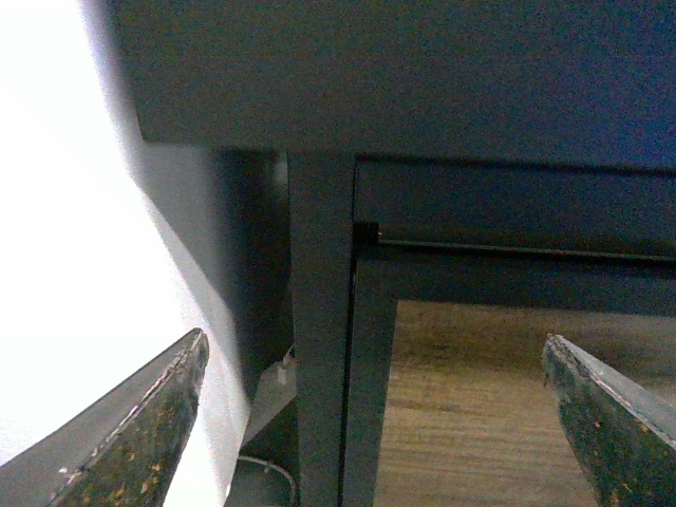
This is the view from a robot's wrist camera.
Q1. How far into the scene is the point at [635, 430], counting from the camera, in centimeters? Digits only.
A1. 7.3

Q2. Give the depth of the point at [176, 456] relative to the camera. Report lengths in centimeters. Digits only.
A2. 8.7

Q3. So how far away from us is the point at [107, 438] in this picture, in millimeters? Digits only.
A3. 65

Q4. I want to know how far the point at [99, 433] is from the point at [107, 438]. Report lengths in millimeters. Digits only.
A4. 2

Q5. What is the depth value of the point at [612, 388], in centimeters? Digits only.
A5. 7.9

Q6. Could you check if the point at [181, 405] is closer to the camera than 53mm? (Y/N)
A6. N

